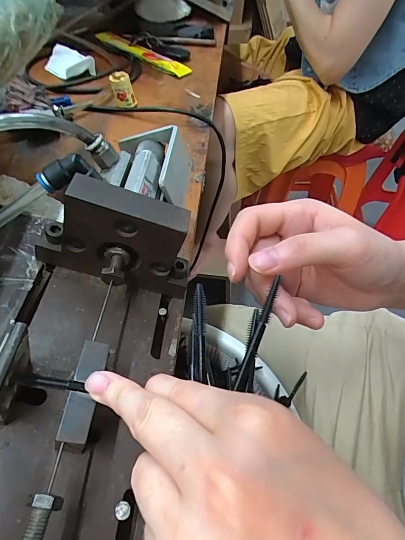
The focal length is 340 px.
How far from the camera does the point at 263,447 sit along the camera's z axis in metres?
0.100

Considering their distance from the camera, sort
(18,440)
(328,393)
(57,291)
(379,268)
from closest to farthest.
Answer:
(18,440), (379,268), (57,291), (328,393)

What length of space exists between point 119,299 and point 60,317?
0.130 ft

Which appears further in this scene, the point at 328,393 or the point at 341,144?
the point at 341,144

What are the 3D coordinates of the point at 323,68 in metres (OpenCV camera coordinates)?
(0.236, -0.394, 0.661)

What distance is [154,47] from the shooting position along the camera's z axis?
578 mm

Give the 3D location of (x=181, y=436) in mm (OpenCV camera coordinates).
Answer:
(-7, 55, 113)

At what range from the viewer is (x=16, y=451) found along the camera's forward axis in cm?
17.0

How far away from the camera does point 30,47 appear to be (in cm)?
26.2

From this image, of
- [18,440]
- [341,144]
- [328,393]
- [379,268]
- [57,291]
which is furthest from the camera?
[341,144]

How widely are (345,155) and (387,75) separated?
202 mm

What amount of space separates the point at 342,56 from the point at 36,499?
2.511ft

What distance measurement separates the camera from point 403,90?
0.707 meters

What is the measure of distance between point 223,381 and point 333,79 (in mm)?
631

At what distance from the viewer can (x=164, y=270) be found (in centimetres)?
23.0

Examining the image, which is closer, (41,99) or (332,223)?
(332,223)

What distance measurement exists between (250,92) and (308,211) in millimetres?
555

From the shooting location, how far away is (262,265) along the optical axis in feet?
0.612

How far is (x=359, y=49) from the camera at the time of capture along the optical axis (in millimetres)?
619

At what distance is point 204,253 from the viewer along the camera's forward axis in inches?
38.03

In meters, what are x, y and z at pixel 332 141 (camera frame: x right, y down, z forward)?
(0.294, -0.292, 0.768)

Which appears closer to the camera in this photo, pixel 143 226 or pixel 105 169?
pixel 143 226

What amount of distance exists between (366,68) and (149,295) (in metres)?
0.699
